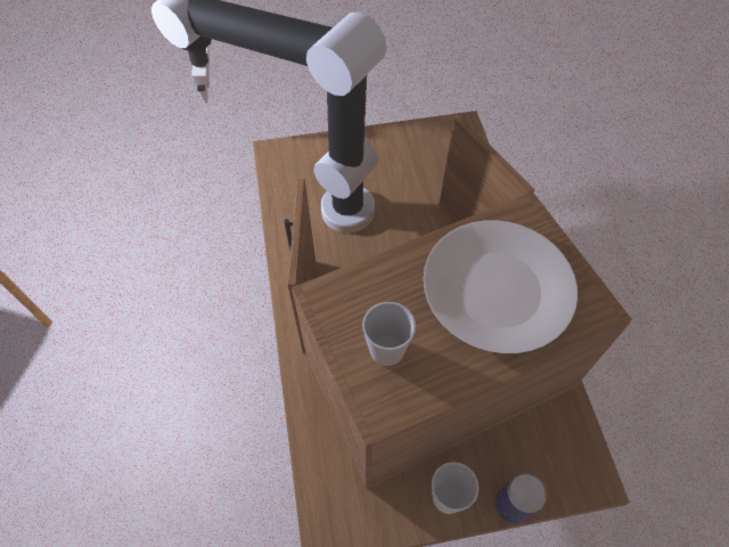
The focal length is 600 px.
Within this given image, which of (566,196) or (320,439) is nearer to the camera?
(320,439)

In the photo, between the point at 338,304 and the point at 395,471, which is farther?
the point at 395,471

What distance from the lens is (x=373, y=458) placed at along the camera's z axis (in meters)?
0.964

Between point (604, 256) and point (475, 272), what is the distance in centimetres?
136.7

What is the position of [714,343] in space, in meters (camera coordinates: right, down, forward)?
(1.186, 0.237, 2.035)

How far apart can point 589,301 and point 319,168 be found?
0.622m

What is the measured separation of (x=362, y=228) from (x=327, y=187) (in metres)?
0.155

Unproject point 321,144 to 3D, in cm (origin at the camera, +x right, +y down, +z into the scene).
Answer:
(-11.3, -34.3, 159.7)

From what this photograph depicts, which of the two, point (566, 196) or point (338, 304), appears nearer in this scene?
point (338, 304)

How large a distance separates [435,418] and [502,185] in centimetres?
50.8

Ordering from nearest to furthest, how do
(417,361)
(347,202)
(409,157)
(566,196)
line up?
(417,361), (347,202), (409,157), (566,196)

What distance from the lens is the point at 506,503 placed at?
1049mm

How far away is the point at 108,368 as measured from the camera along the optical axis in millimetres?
1993

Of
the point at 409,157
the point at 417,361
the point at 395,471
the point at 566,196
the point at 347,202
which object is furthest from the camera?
the point at 566,196

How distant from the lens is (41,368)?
6.541ft

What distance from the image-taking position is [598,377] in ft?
6.474

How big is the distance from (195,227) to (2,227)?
733mm

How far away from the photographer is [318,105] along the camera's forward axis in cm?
261.8

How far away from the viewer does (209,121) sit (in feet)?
8.434

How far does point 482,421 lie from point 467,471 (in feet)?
0.311

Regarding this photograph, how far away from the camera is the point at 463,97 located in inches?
104.00

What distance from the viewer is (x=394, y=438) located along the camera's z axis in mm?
917

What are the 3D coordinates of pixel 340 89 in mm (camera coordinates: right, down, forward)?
(-43, -326, 1065)
